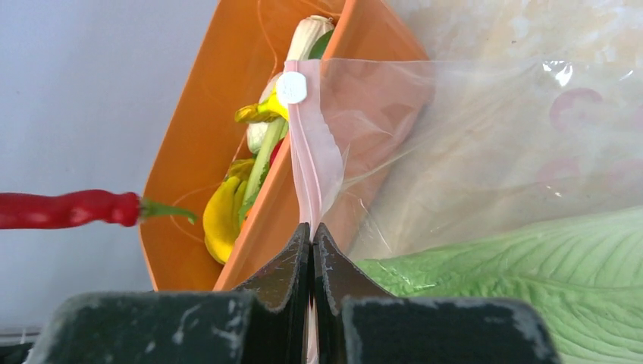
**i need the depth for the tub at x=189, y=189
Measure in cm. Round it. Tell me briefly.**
Looking through the camera, the tub at x=189, y=189 is about 50 cm away.

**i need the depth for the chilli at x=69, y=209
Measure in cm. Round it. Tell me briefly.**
Looking through the camera, the chilli at x=69, y=209 is about 24 cm away.

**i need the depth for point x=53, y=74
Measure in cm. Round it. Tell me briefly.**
Looking through the camera, point x=53, y=74 is about 51 cm away.

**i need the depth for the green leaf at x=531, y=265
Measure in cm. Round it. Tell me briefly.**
Looking through the camera, the green leaf at x=531, y=265 is about 25 cm away.

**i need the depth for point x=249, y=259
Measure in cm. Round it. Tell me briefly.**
Looking through the camera, point x=249, y=259 is about 27 cm away.

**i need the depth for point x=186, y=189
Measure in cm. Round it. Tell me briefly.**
Looking through the camera, point x=186, y=189 is about 49 cm away.

